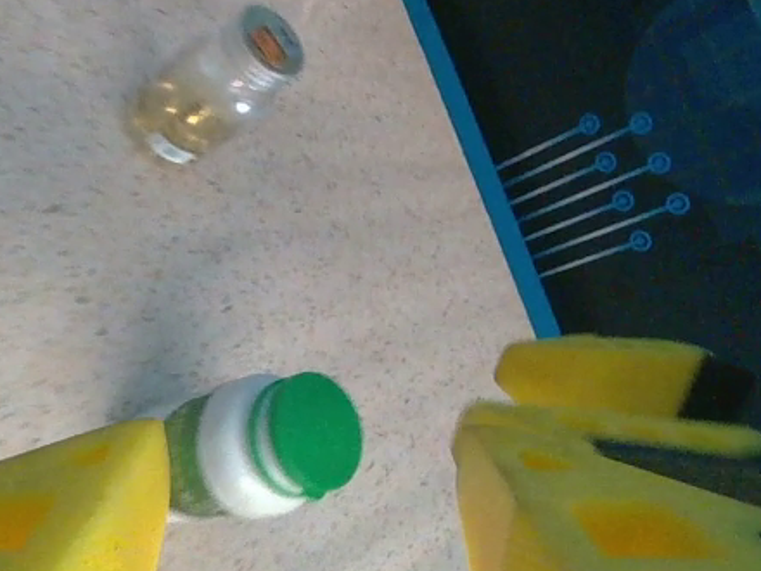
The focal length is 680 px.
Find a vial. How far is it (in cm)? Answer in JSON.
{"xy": [208, 96], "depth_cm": 31.6}
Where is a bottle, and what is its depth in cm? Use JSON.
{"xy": [268, 447], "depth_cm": 21.5}
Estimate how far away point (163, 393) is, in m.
0.313
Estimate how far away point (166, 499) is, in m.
0.095
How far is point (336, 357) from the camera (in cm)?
39.8
